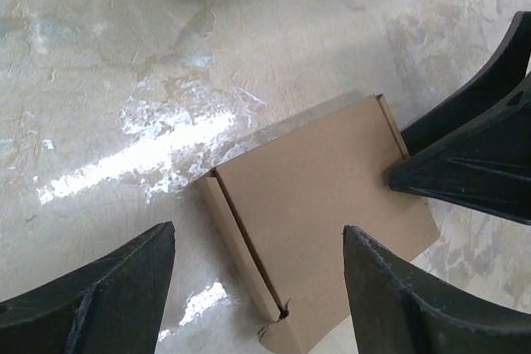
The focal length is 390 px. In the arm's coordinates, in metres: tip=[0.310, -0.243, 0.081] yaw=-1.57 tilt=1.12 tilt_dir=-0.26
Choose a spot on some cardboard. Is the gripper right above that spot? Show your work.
Cardboard: at (283, 200)
Going straight down, the gripper lands at: (200, 238)
Error right in the picture ≈ 0.034 m
Error up in the picture ≈ 0.019 m
Picture right, in the arm's axes = (cos(yaw), sin(yaw)) = (cos(-1.57), sin(-1.57)) = (0.001, -1.000)
Picture up, in the arm's axes = (-sin(yaw), cos(yaw)) = (1.000, 0.001)
Move = error right × picture right + error up × picture up = 0.034 × (0.001, -1.000) + 0.019 × (1.000, 0.001) = (0.019, -0.034) m
New position = tip + move = (0.310, -0.243) + (0.019, -0.034) = (0.329, -0.277) m
Distance to move = √(0.019² + (-0.034)²) = 0.039 m
Lined up (within 0.02 m)? 0.039 ≥ 0.02, so no
